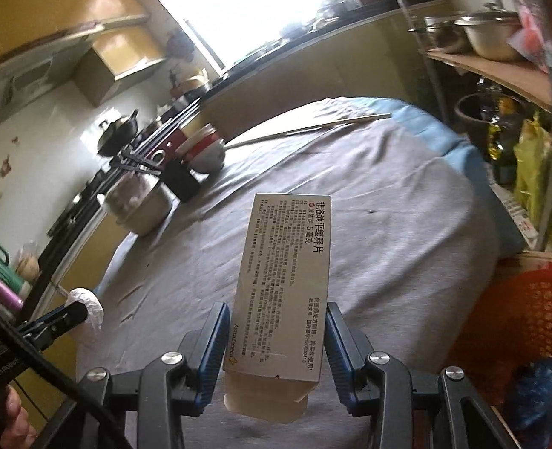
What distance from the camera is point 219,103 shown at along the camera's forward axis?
1574 millimetres

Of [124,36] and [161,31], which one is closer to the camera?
[124,36]

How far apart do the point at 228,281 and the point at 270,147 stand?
0.356m

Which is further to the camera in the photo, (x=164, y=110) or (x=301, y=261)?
(x=164, y=110)

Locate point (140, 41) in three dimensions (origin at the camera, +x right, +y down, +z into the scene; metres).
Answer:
(-1.045, -1.459, 1.481)

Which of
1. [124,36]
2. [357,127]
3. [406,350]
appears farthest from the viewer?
[124,36]

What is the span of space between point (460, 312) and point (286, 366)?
0.144 metres

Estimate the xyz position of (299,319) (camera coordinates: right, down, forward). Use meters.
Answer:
(0.010, 0.041, 0.108)

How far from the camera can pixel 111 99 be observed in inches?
60.46

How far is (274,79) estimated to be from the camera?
1.406 metres

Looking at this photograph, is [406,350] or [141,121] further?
[141,121]

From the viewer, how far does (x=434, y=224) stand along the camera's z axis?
0.674 feet

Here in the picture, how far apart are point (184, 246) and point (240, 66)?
1.497m

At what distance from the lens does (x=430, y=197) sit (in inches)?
8.96

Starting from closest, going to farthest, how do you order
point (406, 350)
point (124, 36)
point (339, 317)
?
point (339, 317) → point (406, 350) → point (124, 36)

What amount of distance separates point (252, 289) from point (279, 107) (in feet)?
5.219

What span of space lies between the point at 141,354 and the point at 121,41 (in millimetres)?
2039

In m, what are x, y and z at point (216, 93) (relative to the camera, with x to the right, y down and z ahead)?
(-0.381, -0.857, 1.527)

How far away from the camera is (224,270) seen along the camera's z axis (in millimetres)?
343

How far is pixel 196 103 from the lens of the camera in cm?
150.9

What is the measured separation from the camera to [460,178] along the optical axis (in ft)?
0.697

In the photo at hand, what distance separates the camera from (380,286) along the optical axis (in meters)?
0.201

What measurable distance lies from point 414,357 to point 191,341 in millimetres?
148
